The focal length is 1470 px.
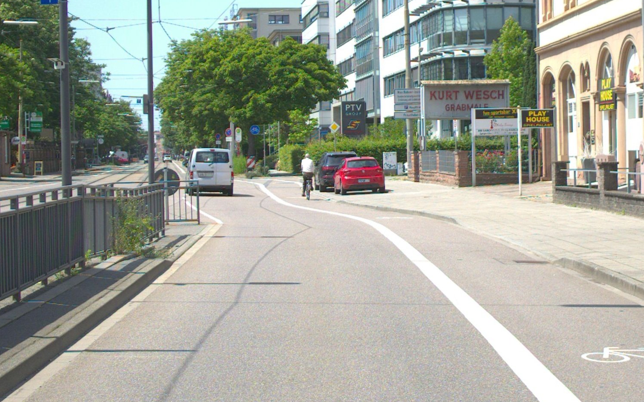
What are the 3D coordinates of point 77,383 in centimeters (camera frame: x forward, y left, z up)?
(957, 158, -117)

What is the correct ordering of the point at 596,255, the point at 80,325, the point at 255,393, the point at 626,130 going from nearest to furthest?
1. the point at 255,393
2. the point at 80,325
3. the point at 596,255
4. the point at 626,130

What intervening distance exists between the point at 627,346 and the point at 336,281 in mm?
6187

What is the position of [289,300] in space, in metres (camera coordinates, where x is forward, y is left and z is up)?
(14.82, 0.33, -0.99)

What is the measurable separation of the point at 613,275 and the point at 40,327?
8.11 metres

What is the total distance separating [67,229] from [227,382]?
582 cm

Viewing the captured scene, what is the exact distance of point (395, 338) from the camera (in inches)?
467

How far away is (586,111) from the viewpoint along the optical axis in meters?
50.2

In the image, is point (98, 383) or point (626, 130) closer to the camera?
point (98, 383)

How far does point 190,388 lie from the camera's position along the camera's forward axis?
371 inches

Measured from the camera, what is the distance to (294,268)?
61.7 feet

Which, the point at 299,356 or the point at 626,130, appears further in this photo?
the point at 626,130

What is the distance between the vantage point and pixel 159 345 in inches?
449

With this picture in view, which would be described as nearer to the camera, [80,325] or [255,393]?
[255,393]

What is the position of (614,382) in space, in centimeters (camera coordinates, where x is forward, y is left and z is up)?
(964, -191, -118)

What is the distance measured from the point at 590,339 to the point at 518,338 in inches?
23.0

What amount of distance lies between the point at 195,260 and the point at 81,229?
4.36m

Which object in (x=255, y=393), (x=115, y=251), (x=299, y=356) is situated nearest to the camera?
(x=255, y=393)

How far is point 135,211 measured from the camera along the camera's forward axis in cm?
1921

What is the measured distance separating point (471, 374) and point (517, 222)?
20667 millimetres

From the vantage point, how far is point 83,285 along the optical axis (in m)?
14.6

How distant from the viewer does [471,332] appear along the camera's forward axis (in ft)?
40.3

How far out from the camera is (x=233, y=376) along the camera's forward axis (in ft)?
32.2
